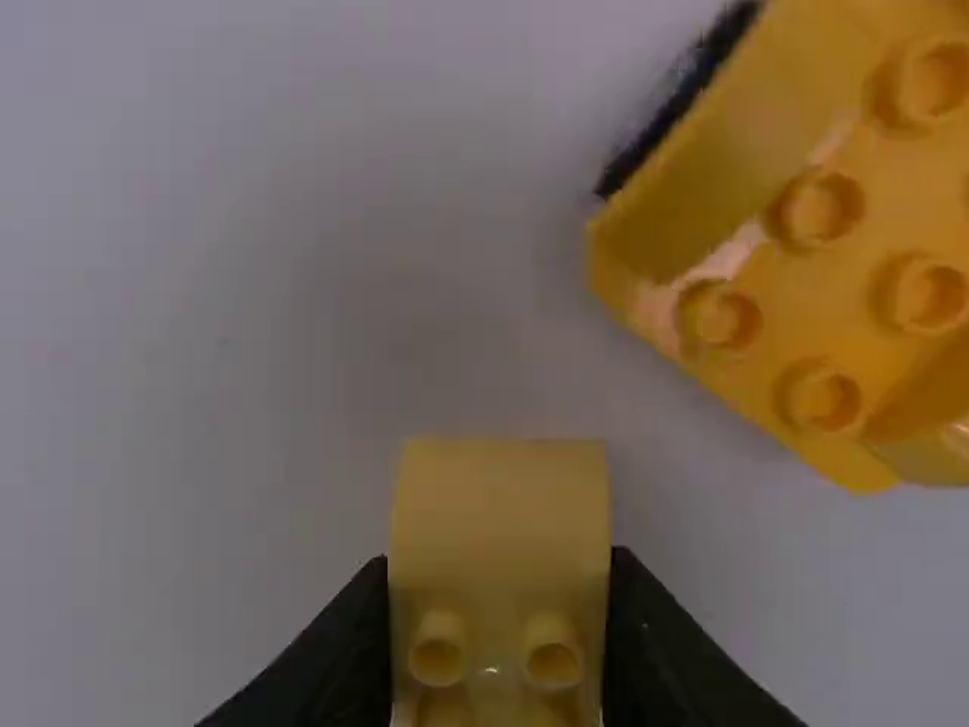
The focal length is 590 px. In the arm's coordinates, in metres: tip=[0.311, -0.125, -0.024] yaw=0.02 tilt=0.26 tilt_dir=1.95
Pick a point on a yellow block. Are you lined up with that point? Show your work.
Yellow block: at (500, 523)
Spot straight below the gripper: (500, 583)
Gap right in the image ~ 0.001 m
Gap up in the image ~ 0.016 m
Image right, in the arm's axes = (cos(yaw), sin(yaw)) = (cos(0.02), sin(0.02)) = (1.000, 0.020)
Image up, in the arm's axes = (-sin(yaw), cos(yaw)) = (-0.020, 1.000)
Move = gap right * image right + gap up * image up = 0.001 * (1.000, 0.020) + 0.016 * (-0.020, 1.000) = (0.001, 0.016) m
Target = tip + move = (0.311, -0.125) + (0.001, 0.016) = (0.312, -0.109) m
Distance to move = sqrt(0.001**2 + 0.016**2) = 0.016 m
Lined up (within 0.02 m)? 0.016 < 0.02, so yes
